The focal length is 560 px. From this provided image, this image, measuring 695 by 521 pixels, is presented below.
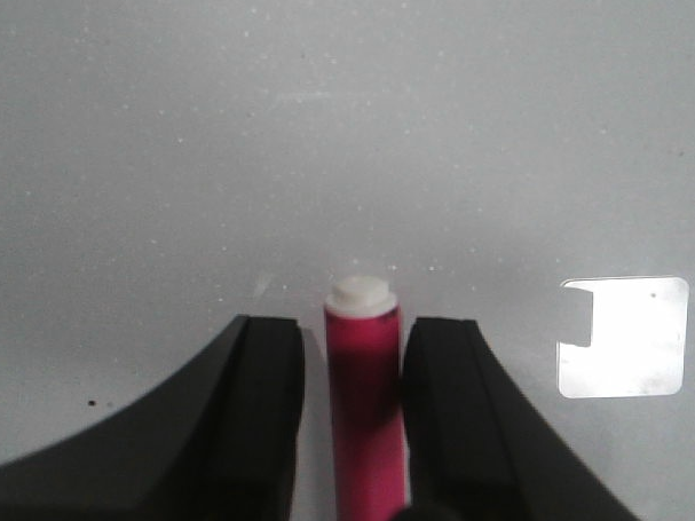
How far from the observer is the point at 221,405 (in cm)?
8.6

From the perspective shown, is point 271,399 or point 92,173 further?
point 92,173

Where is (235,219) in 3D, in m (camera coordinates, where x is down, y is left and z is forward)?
(-0.009, 0.026, 0.128)

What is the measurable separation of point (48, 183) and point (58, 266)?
0.019m

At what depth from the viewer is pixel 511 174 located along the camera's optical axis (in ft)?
0.404

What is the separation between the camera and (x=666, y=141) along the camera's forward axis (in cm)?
12.0

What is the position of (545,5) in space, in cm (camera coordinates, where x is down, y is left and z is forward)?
(-5.3, -4.1, 11.5)

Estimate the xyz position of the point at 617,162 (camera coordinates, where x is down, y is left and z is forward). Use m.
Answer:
(-0.022, -0.059, 0.122)

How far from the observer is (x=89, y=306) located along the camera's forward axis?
134mm

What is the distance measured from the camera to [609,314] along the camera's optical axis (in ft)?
0.423

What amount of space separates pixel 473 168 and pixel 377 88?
2.8 cm

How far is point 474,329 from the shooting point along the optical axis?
0.365 ft

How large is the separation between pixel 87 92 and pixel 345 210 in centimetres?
6.2

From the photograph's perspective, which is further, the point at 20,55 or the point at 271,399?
the point at 20,55

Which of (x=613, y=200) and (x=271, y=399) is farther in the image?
(x=613, y=200)

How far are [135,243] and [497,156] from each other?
0.276 feet

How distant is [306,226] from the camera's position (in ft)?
0.418

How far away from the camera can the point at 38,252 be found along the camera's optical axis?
13.2cm

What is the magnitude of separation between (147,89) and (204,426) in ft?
0.257

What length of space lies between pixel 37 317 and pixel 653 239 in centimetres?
14.3

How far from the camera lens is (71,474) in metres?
0.066
